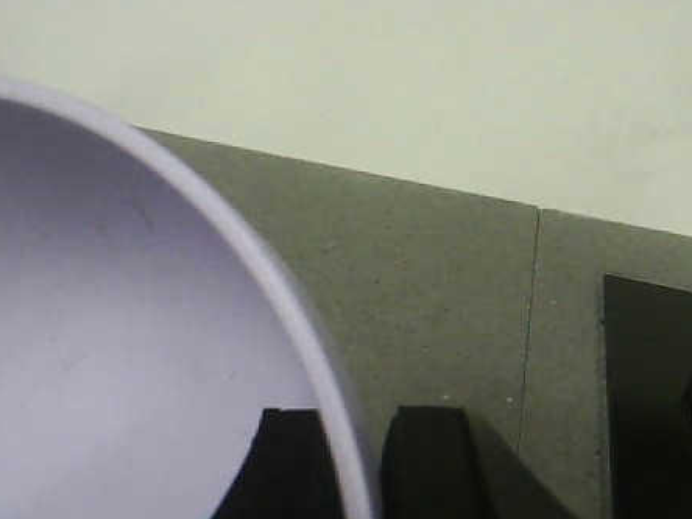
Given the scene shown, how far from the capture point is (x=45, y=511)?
0.16 metres

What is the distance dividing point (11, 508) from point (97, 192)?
0.07 meters

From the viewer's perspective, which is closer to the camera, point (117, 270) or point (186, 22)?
point (117, 270)

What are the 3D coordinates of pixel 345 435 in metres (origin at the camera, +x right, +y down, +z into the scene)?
(0.000, 0.021, 0.094)

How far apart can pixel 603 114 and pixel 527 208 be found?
0.391 feet

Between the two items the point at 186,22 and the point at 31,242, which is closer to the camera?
the point at 31,242

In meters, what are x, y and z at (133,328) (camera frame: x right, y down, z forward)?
(-0.041, 0.013, 0.151)

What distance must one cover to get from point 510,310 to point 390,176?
0.23 m

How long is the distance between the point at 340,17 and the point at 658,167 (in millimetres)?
336

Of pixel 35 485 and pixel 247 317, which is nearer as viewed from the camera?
pixel 247 317

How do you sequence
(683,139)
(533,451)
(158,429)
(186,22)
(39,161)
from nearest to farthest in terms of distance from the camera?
(39,161) → (158,429) → (533,451) → (683,139) → (186,22)

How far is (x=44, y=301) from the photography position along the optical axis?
15.4 cm

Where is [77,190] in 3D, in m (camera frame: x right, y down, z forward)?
(-0.045, -0.012, 0.133)

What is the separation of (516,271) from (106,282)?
22.79 inches

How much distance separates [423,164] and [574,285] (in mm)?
209

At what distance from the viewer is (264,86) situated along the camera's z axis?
0.80 m

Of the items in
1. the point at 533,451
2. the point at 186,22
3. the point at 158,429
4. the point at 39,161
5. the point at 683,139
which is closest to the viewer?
the point at 39,161

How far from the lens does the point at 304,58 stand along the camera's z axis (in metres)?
0.77

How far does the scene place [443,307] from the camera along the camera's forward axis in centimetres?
64.0

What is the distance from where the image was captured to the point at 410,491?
9.3 centimetres

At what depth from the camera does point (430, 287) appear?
66.3cm

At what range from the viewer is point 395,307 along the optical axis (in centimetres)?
63.6

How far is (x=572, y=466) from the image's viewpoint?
514 millimetres
